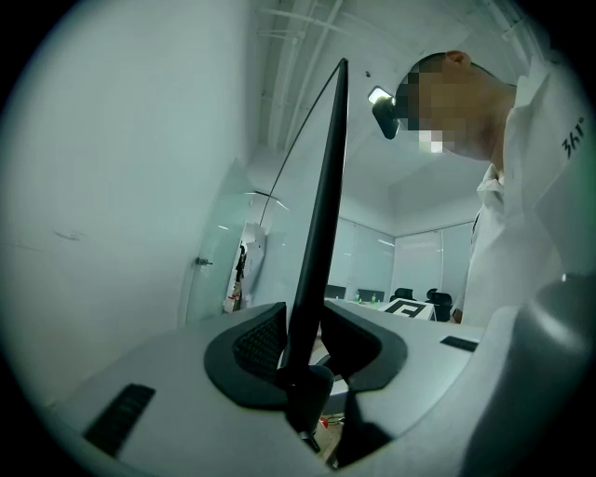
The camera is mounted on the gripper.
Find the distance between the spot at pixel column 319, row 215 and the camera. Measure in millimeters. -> about 92 mm
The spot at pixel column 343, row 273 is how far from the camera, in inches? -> about 96.2 in
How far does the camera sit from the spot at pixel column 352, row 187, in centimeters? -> about 274.1 cm
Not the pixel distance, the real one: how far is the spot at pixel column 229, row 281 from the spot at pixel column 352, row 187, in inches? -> about 115.2 in
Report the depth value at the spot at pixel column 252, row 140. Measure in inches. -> about 79.8 in
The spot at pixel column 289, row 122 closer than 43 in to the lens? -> no
